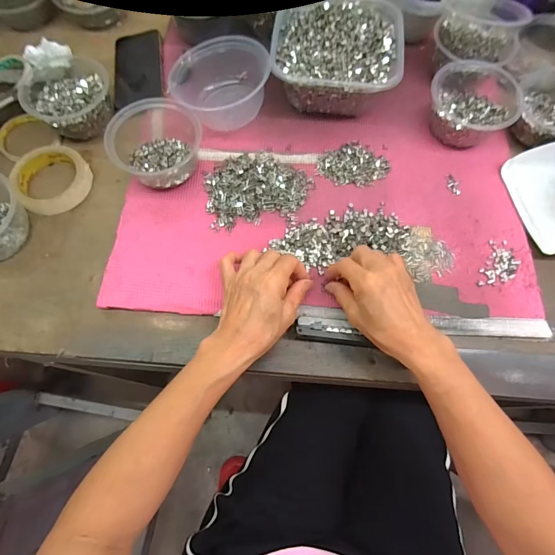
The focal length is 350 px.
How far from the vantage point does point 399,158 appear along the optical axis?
489 mm

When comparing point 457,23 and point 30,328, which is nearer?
point 30,328

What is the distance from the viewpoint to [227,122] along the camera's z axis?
0.493 meters

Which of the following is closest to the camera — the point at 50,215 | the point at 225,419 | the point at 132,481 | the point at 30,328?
the point at 132,481

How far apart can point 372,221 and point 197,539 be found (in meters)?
0.470

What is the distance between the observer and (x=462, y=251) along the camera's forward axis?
0.442 m

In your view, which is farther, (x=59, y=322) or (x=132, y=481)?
(x=59, y=322)

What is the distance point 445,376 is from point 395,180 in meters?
0.276

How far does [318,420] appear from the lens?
51.6cm

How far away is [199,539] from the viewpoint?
0.460 m

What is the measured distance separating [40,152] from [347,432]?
576mm

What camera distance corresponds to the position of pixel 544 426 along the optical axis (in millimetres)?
904

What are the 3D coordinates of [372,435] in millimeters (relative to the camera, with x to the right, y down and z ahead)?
(136, 226, 505)

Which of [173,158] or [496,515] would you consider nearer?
[496,515]

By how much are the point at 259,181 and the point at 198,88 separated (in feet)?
0.587

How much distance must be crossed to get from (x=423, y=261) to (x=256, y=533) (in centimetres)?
39.2

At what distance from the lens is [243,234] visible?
45.1cm

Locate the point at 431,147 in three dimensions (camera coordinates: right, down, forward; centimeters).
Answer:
(21.5, -18.2, 49.4)

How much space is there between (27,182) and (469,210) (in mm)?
588

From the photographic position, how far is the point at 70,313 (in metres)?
0.418

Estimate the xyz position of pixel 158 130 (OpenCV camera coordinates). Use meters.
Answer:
(-0.169, -0.208, 0.501)

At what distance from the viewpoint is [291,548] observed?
0.419 metres

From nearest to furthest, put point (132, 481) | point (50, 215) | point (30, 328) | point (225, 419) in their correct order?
point (132, 481) < point (30, 328) < point (50, 215) < point (225, 419)
